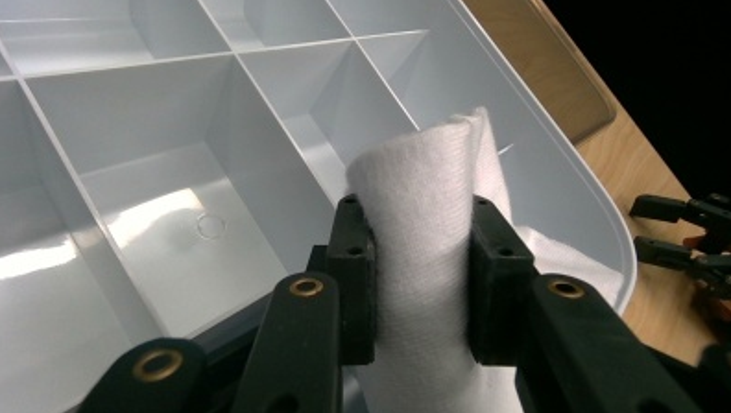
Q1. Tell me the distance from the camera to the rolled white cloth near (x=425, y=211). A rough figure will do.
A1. 0.09 metres

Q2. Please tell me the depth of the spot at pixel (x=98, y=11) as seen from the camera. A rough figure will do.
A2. 0.25 metres

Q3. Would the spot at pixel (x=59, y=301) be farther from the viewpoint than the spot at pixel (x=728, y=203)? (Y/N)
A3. N

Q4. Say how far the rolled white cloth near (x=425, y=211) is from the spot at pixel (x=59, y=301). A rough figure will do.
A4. 0.19 metres

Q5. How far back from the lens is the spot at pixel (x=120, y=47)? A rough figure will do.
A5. 0.26 metres

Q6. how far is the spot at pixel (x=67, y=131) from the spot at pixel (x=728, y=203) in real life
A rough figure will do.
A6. 0.56 metres

